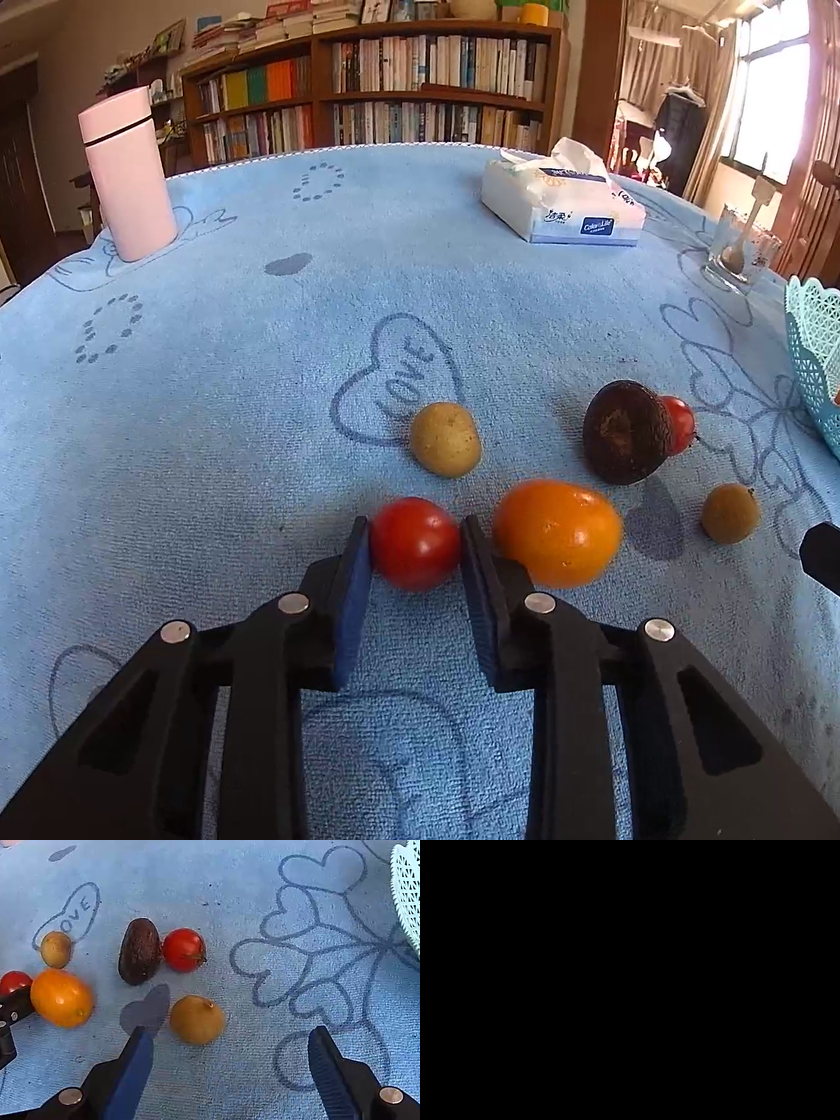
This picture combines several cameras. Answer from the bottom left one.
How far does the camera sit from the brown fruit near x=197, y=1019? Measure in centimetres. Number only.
15.8
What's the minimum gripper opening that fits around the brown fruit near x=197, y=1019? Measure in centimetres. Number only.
3.0
